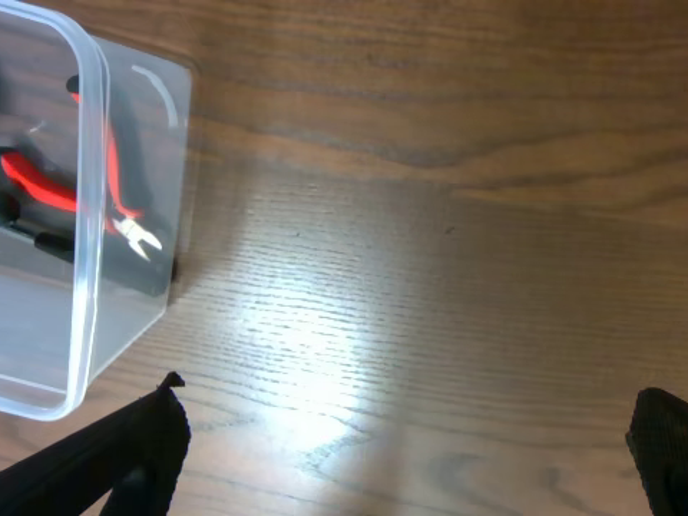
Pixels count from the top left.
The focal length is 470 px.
fingertips → the pliers at <53, 194> (millimetres) = 295
